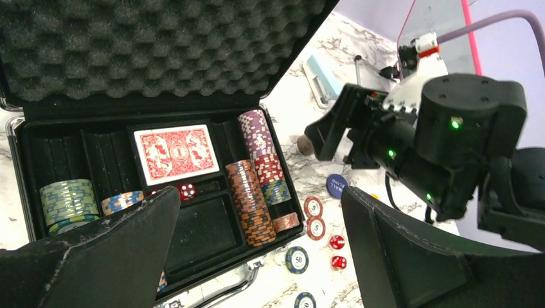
distance camera to the surface at (527, 25): 67.3 cm
farther of the surface at (500, 212) and the surface at (455, 23): the surface at (455, 23)
depth difference (the surface at (216, 283) farther than the surface at (351, 228)): 21.1 cm
